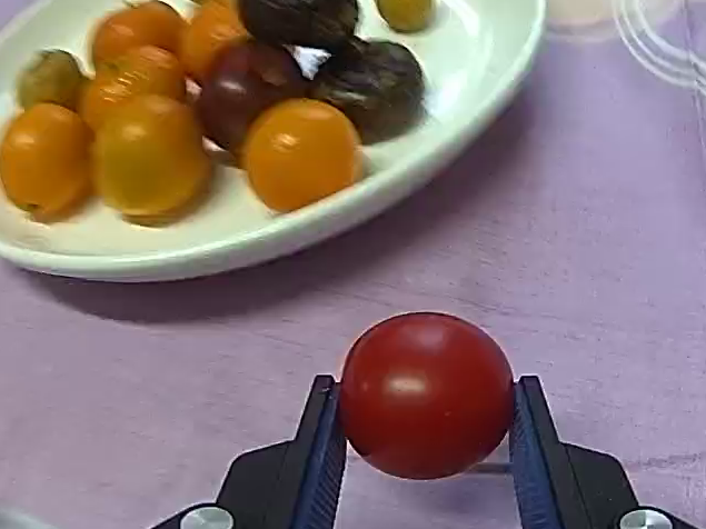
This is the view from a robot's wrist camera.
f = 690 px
Q1. Which is true of the dark wrinkled fruit located at (286, 6) compared with the tomato located at (421, 387): it is farther from the camera, or it is closer to the camera?
[1] farther [2] closer
A1. 1

Q2. Suppose the fingers open to 1.8 cm. Is the tomato located at (421, 387) narrow enough to slip between them?
[1] No [2] Yes
A2. 1

Q3. would the tomato located at (421, 387) travel farther from the camera or closer to it on its way to the plate located at (477, 50)?
[1] farther [2] closer
A3. 1

Q4. Horizontally, relative to the tomato located at (421, 387), is the dark wrinkled fruit located at (286, 6) left or right in the picture?
[1] right [2] left
A4. 2

